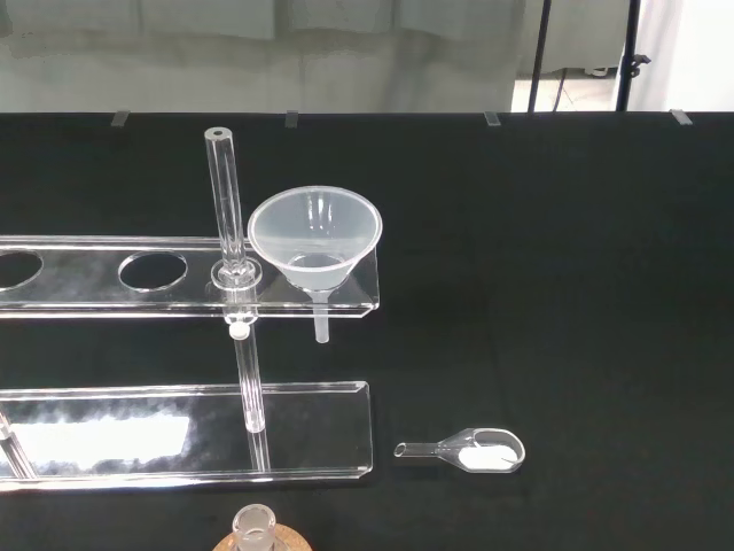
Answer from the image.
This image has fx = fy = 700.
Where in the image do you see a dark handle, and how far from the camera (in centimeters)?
I don't see a dark handle.
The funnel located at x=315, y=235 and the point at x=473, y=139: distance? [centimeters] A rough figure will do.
Straight line: 55 cm.
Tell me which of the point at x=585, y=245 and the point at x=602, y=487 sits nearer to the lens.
Pretty sure it's the point at x=602, y=487.
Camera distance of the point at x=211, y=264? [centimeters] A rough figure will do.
The camera is 49 cm from the point at x=211, y=264.
